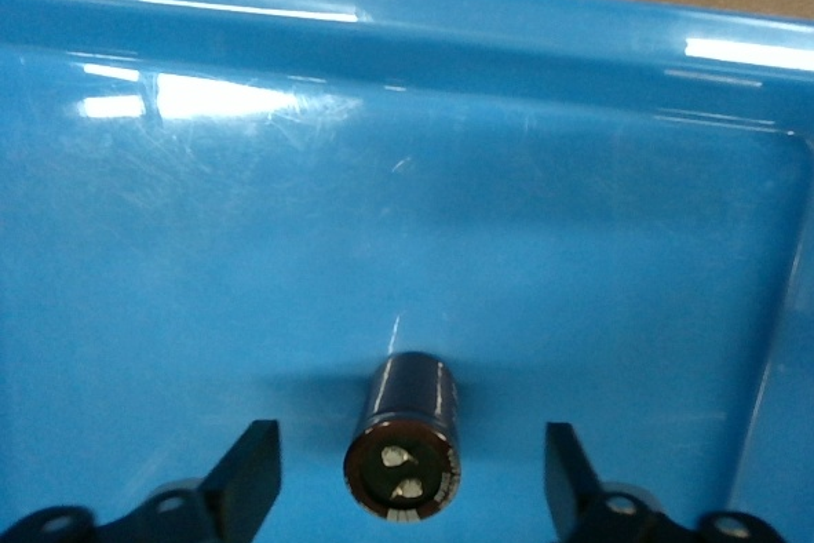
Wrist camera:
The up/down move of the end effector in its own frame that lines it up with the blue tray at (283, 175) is 9 cm up.
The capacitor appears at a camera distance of 14 cm.
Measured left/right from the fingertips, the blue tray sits 4 cm left.
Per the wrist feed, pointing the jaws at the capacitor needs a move up.
